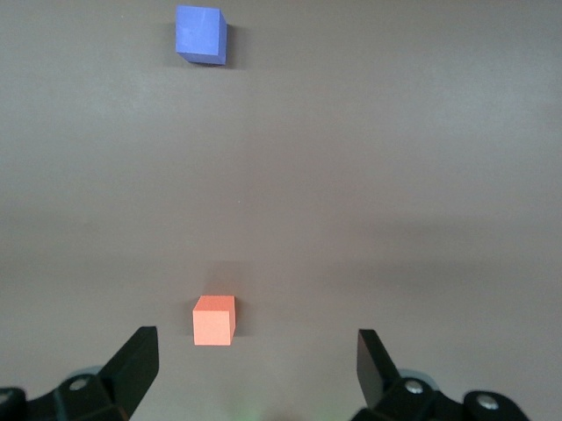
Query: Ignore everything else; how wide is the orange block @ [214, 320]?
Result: 71 mm.
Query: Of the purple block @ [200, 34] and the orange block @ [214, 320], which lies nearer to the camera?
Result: The purple block.
